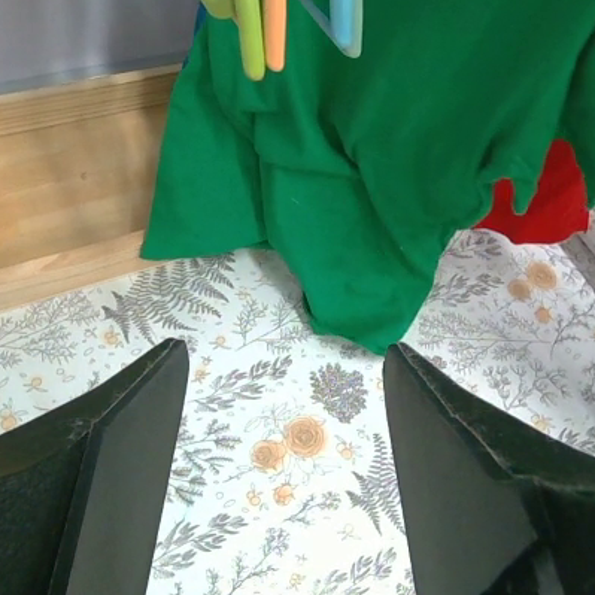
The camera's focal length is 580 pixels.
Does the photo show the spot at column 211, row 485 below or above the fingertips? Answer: below
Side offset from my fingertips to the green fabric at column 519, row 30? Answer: right 154 mm
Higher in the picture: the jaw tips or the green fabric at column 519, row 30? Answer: the green fabric at column 519, row 30
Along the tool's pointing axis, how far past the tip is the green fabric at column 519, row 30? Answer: roughly 288 mm
